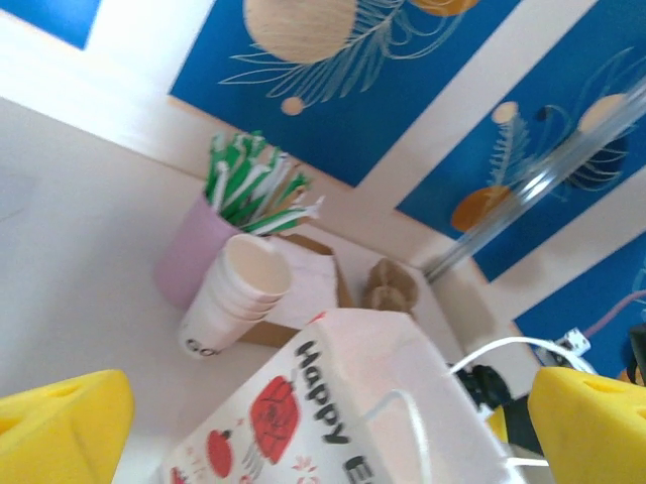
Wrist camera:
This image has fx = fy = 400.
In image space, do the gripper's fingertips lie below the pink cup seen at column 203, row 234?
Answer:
yes
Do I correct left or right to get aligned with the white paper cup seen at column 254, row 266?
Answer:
left
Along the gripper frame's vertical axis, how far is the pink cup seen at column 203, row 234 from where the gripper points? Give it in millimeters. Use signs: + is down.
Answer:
123
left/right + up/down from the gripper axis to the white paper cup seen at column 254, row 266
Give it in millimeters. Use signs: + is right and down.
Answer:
[-78, 140]
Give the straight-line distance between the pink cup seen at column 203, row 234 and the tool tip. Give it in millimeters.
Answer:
404
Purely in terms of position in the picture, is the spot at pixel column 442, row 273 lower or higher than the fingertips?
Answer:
higher
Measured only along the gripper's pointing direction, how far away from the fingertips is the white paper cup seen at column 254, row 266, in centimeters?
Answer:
30.8
